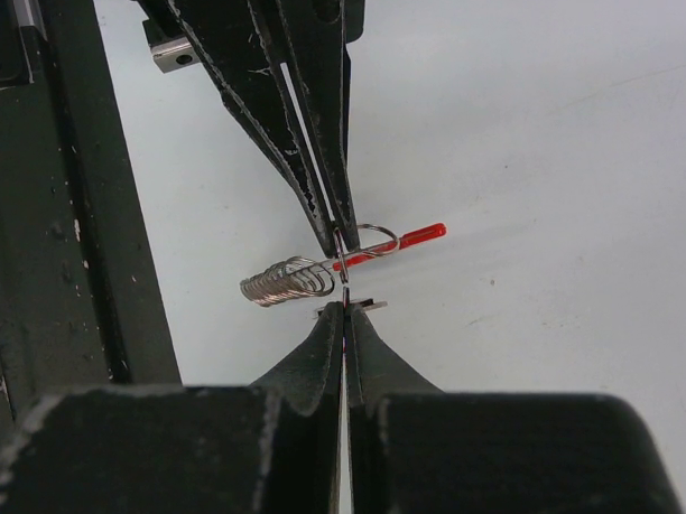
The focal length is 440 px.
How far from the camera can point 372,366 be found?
0.089m

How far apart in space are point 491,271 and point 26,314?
1.101 ft

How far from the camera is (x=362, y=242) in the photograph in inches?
13.31

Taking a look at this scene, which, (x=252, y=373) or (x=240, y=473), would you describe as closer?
(x=240, y=473)

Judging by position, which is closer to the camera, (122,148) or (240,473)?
(240,473)

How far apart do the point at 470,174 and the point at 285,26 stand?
0.897 feet

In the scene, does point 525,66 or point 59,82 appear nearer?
point 59,82

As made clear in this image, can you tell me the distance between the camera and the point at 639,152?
0.394 metres

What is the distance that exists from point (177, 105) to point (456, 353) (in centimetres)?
28.2

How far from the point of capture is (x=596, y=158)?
0.385 metres

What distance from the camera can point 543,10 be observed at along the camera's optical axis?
394 millimetres

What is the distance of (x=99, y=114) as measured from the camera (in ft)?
1.038

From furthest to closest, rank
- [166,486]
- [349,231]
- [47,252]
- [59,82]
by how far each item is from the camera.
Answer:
[59,82]
[47,252]
[349,231]
[166,486]

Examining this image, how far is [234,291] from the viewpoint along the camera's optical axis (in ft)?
1.036

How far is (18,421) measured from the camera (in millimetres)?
276

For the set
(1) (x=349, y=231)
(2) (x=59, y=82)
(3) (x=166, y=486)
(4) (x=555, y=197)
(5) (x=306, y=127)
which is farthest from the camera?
(4) (x=555, y=197)

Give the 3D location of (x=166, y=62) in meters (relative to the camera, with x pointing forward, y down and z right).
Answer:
(0.163, -0.072, -0.066)

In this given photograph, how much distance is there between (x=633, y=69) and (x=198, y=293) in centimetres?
43.5

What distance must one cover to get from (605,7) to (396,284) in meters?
0.336

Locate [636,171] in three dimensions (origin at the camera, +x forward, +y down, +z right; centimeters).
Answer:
(39.1, -7.7, 26.6)

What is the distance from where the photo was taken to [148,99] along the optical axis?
1.053 ft

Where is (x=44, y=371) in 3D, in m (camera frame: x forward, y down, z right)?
(0.283, 0.074, -0.194)

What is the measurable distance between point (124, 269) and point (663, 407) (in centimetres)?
44.8
